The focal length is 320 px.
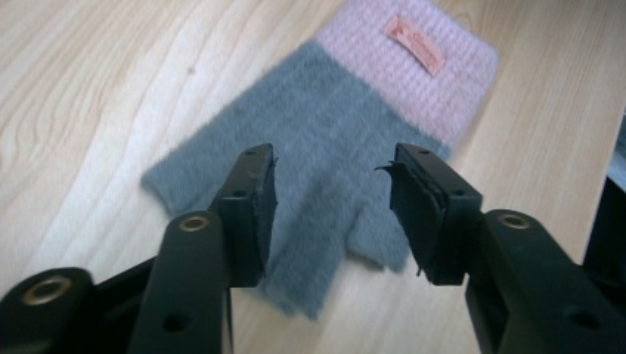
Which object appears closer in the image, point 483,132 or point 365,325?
point 365,325

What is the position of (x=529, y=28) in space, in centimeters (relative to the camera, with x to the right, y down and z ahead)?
(14.3, -9.7, 20.8)

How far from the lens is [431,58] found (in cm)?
18.9

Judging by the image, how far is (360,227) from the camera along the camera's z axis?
15.6cm

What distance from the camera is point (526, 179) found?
17.8cm

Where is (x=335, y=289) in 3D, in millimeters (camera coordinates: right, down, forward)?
(11, 53, 149)

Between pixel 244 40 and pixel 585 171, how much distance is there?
21.0cm

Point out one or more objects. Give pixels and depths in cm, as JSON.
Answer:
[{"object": "glove", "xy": [332, 139], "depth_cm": 16.5}, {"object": "small tan label", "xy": [415, 44], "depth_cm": 19.0}]

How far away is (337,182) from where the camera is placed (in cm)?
15.9

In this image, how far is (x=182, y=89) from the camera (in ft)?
0.542

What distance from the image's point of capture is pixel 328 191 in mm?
157

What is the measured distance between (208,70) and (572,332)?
17.4 cm

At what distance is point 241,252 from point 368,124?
4.46 inches

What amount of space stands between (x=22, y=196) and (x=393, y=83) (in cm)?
19.0

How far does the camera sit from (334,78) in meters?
0.178

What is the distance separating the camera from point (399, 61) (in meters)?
0.186

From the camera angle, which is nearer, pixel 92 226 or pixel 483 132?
pixel 92 226

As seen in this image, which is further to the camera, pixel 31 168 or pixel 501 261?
pixel 31 168
